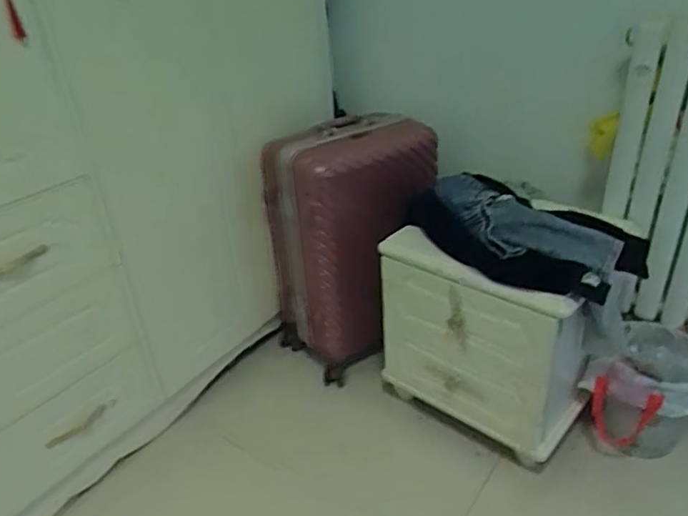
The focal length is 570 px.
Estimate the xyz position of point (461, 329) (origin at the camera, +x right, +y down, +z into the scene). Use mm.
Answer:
(252, 152, 1211)

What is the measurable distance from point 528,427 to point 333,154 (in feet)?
2.47

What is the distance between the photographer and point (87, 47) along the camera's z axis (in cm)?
105.4

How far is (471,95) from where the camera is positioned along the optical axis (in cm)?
143.8

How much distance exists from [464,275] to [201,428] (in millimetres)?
804

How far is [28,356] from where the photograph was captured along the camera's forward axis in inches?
43.08

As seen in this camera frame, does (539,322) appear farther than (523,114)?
No

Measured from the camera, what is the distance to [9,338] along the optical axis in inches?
40.96

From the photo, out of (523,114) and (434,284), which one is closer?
(434,284)

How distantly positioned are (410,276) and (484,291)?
185 millimetres

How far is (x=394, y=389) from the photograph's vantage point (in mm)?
1469

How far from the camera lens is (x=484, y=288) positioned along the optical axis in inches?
43.54

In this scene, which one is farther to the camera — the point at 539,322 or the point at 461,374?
the point at 461,374

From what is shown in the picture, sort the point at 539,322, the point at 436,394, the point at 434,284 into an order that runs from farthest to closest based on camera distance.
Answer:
the point at 436,394 > the point at 434,284 > the point at 539,322

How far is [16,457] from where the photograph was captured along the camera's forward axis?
1115mm

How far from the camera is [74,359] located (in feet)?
3.88

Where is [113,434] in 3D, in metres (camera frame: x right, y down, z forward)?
(-0.526, 0.403, 1.293)

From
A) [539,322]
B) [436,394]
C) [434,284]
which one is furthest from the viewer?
[436,394]

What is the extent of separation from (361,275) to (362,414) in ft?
1.34

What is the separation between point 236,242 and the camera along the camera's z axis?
5.279ft

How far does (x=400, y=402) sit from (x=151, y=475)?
0.64 meters

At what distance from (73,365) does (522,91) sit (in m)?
1.22

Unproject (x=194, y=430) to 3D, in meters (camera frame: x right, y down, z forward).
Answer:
(-0.385, 0.445, 1.458)
